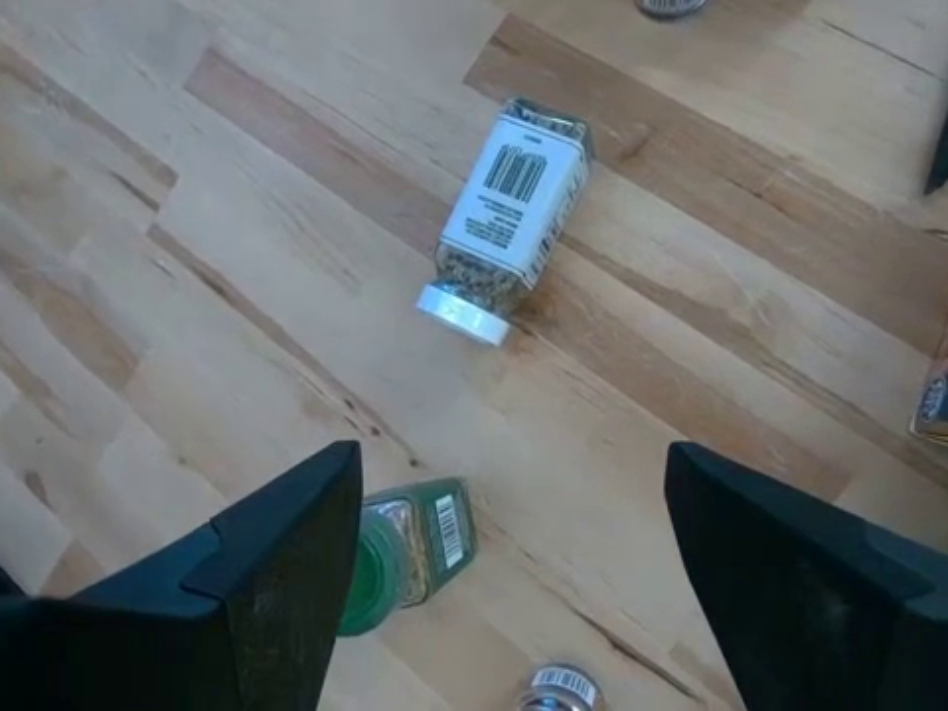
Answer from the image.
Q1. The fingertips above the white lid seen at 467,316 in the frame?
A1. No.

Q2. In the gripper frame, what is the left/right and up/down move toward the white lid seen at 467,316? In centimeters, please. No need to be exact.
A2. 1 cm left; 3 cm down.

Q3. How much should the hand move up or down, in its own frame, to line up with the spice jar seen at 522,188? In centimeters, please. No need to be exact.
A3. 3 cm up.

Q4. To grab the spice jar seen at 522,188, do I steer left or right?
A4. Right.

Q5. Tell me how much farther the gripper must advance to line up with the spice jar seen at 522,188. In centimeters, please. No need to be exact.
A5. Roughly 20 cm.

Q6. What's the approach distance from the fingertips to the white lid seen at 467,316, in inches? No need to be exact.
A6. Roughly 7 in.

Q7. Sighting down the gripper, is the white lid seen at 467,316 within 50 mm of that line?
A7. Yes.

